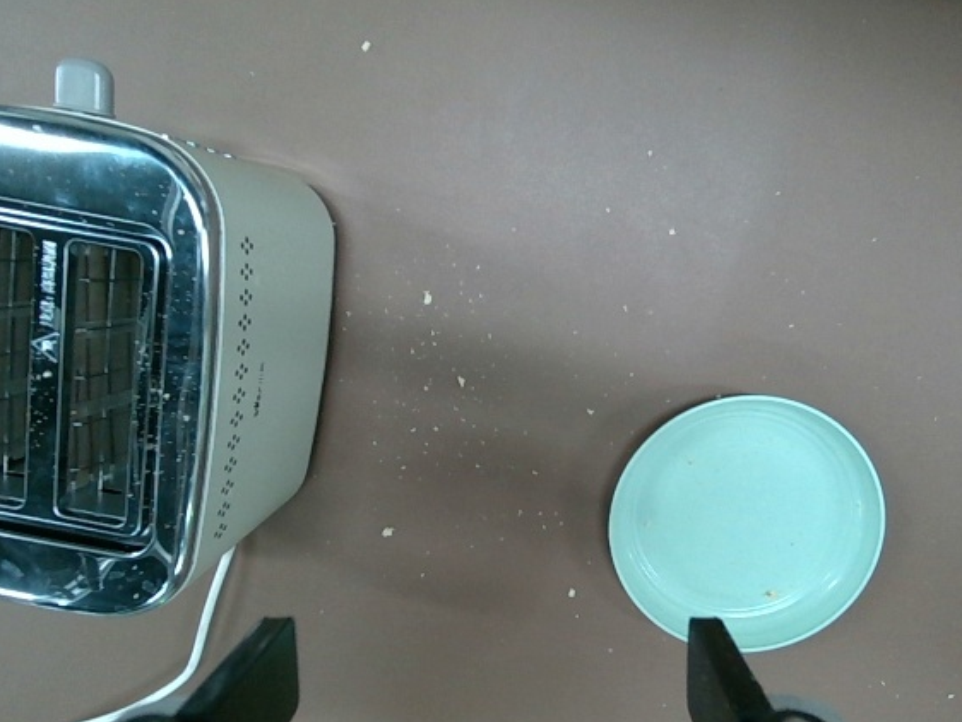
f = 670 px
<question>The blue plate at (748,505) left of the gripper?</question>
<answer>No</answer>
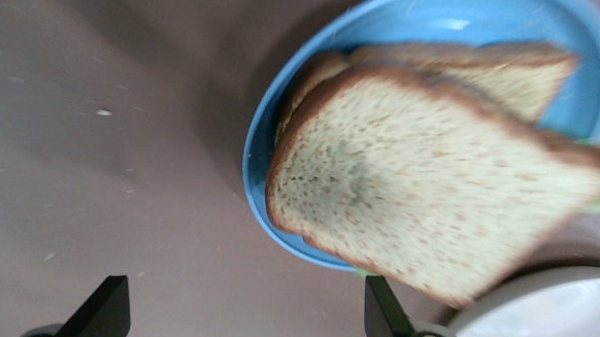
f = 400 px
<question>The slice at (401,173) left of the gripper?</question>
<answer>No</answer>
